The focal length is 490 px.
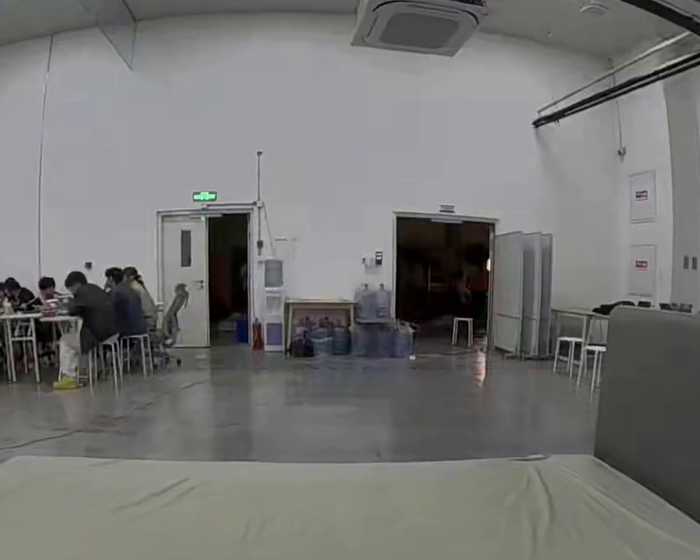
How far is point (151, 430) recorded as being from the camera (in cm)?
317.7

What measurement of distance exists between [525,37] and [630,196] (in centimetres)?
316.9

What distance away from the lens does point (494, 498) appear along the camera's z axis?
3.810 ft

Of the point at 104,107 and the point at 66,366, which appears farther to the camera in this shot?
the point at 104,107

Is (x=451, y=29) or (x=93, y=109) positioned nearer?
(x=451, y=29)

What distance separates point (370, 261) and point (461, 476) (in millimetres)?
5964

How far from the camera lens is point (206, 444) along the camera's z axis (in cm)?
292.8

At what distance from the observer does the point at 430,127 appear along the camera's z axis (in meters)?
7.346

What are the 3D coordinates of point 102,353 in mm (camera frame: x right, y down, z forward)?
(-2650, 718, 4748)

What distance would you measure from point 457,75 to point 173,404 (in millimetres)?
6451

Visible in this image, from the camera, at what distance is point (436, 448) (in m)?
3.004

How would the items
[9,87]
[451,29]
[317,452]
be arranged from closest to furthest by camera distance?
1. [317,452]
2. [451,29]
3. [9,87]

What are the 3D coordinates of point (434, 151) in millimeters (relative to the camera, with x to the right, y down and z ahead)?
(1294, -1992, 7349)

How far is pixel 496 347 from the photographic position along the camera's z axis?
290.62 inches

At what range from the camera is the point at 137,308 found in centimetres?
499.0

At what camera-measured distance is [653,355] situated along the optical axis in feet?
4.051

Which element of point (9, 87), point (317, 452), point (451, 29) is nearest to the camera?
point (317, 452)

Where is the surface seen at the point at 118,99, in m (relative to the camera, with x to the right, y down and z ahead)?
(-3.414, -2.913, 6.700)

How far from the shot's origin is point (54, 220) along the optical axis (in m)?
6.560

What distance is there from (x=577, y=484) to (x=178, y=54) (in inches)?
301.20

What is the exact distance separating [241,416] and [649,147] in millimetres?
7450

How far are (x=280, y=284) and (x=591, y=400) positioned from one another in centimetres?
445.5

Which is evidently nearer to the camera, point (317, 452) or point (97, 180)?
point (317, 452)
